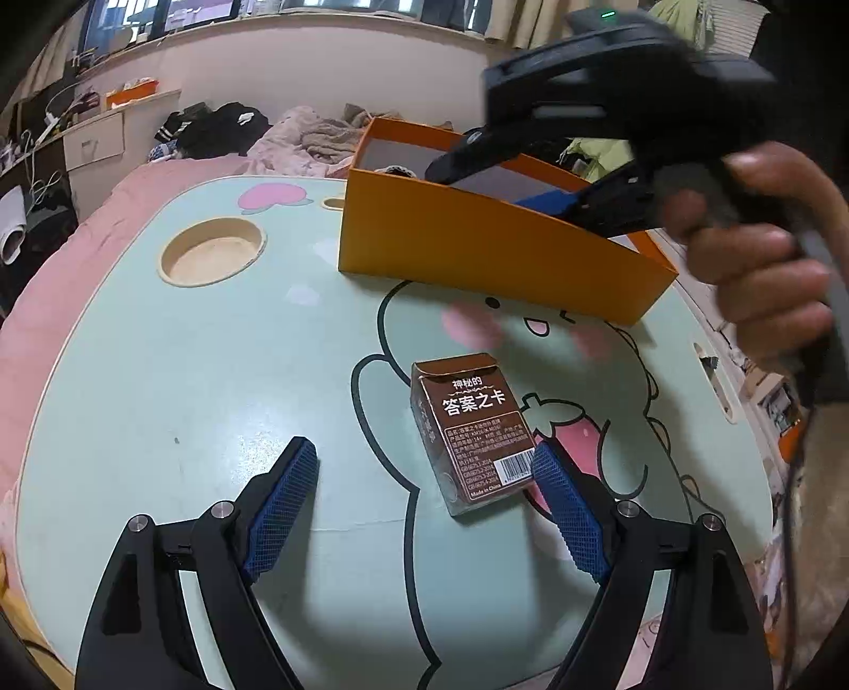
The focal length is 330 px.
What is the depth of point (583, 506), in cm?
7.4
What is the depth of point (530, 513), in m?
0.12
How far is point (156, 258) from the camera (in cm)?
15.9
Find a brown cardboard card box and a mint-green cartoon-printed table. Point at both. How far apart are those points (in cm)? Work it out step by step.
Brown cardboard card box: at (471, 429), depth ≈ 12.0 cm
Mint-green cartoon-printed table: at (185, 371), depth ≈ 12.5 cm
Difference across the image ≈ 13.3 cm
Depth difference = 12.5 - 12.0 = 0.5 cm
Distance = sqrt(difference across the image^2 + depth difference^2) = sqrt(13.3^2 + 0.5^2) = 13.3 cm
